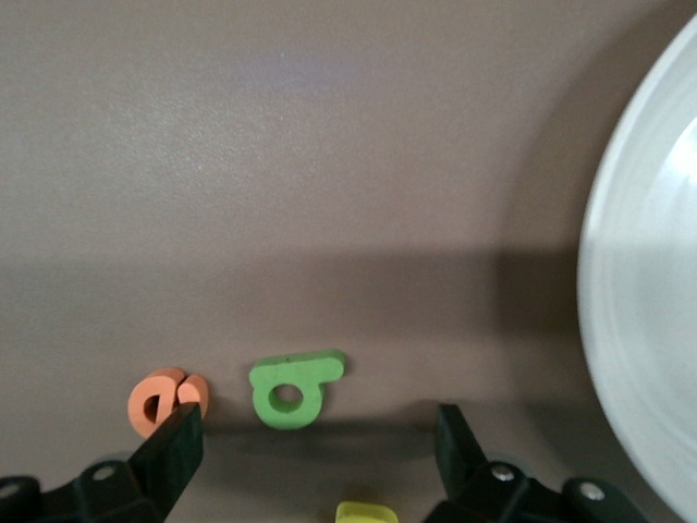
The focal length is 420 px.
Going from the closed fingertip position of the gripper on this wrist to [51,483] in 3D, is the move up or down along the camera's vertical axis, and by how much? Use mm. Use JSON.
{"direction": "down", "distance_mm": 23}

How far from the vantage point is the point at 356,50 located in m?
0.14

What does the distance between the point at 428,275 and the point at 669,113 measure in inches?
3.48

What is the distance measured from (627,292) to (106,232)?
17.8cm

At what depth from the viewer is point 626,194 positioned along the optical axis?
13.2cm

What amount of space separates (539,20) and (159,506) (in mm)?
186

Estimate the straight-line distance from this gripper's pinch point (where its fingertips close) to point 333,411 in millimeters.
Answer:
15

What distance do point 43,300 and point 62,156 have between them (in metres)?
0.05

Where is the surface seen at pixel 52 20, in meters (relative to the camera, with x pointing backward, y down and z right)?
(-0.140, -0.081, -0.100)

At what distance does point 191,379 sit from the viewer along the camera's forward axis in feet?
0.48

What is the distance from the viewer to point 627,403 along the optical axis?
0.13 metres

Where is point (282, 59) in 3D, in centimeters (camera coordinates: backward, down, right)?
(-13.9, -6.8, -2.3)

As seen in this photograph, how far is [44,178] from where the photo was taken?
0.477 feet

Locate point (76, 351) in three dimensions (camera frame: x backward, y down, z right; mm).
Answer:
(-151, 32, -100)

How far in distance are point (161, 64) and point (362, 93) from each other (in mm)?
68

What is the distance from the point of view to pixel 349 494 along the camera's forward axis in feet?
0.51

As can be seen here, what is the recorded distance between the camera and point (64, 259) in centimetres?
14.8

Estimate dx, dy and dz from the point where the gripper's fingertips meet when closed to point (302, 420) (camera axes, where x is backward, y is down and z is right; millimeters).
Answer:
(20, -6, -6)

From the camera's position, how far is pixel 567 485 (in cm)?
10.0

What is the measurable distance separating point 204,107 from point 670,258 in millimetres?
162

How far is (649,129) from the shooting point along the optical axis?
127 mm

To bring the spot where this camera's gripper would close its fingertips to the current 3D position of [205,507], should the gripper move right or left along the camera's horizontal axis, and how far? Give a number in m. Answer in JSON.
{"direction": "left", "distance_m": 0.044}
